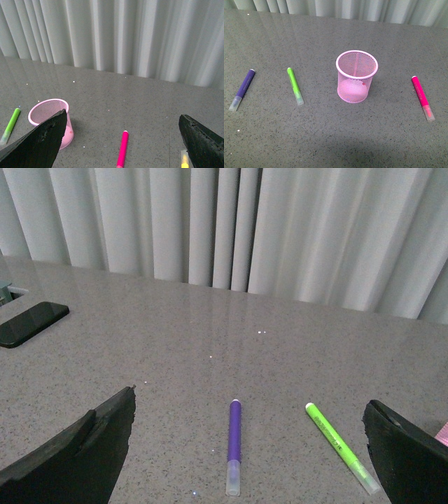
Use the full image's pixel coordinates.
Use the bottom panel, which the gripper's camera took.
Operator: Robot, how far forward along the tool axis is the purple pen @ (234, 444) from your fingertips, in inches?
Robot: 5.9 in
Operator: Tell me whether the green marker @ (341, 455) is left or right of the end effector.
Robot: Right
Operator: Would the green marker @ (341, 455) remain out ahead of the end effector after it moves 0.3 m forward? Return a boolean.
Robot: False
